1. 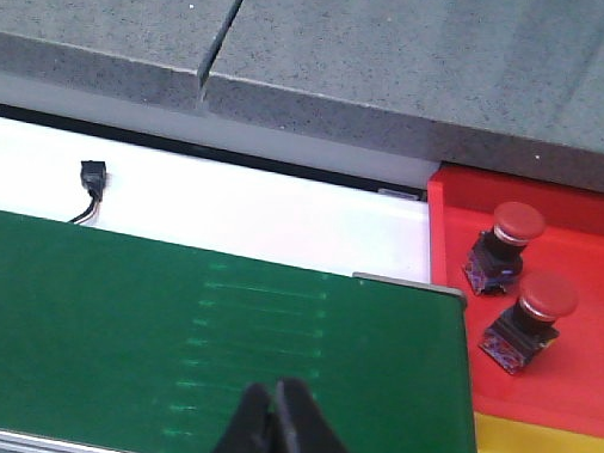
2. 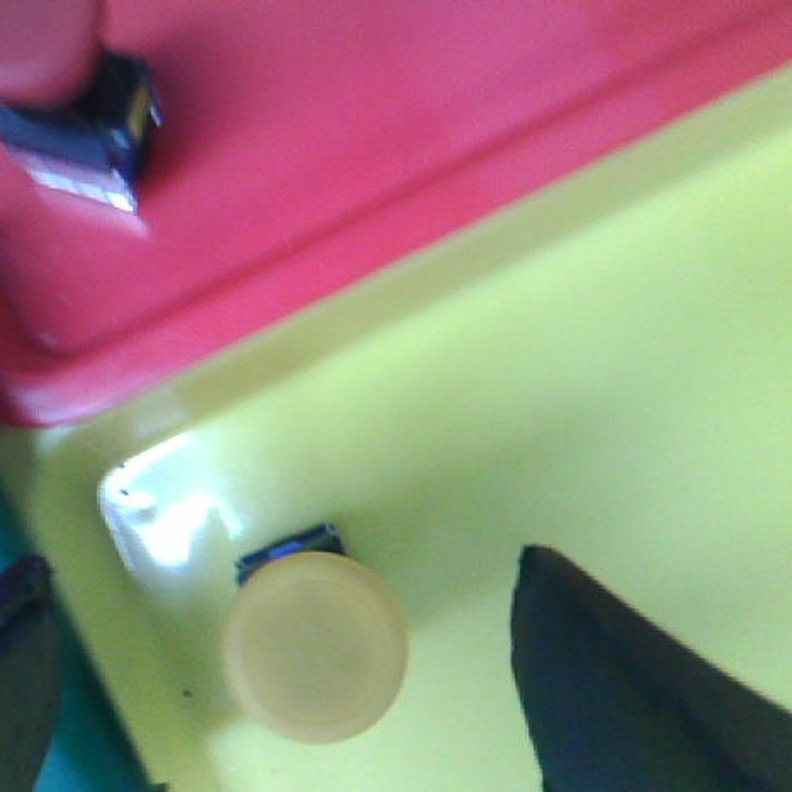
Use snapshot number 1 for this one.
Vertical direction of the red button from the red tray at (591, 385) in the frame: up
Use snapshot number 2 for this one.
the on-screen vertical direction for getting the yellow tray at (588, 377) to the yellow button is down
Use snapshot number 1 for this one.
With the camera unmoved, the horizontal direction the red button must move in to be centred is left.
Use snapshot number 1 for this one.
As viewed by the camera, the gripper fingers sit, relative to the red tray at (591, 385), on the left.
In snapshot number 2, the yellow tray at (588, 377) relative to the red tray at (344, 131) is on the right.
